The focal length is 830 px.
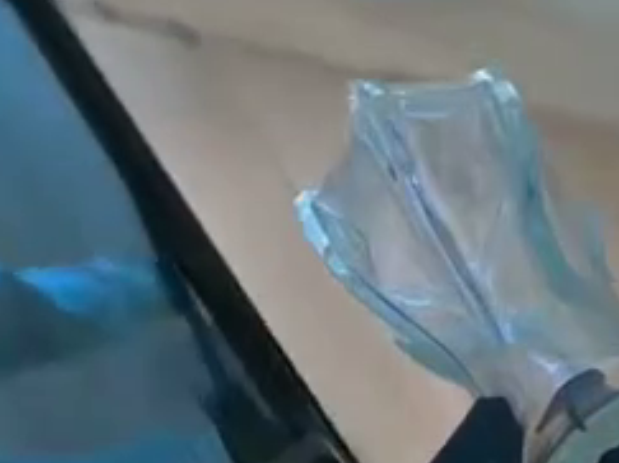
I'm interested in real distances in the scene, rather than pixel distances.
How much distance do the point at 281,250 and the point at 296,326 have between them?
0.034 m

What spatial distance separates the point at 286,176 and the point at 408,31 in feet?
0.331

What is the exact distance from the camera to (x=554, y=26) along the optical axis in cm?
25.5

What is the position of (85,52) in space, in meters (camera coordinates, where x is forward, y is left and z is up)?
(0.410, 0.100, 0.081)

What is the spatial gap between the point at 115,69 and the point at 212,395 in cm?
15.6

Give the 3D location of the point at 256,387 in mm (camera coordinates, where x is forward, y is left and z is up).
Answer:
(375, 22, -70)

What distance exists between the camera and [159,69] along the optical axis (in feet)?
1.278

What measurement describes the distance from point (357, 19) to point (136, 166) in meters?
0.153

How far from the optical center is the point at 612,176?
0.951 feet

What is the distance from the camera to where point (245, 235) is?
375 mm

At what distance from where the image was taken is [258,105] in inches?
14.36

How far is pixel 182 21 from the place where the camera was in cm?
32.7

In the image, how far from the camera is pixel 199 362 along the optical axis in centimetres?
37.4

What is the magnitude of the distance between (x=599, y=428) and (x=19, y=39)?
42.1 centimetres

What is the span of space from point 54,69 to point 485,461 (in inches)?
14.96

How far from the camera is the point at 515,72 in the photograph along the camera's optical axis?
0.263m

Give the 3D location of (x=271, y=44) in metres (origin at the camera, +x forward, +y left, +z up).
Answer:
(0.309, 0.012, 0.067)

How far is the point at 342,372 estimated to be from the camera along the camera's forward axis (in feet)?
1.175
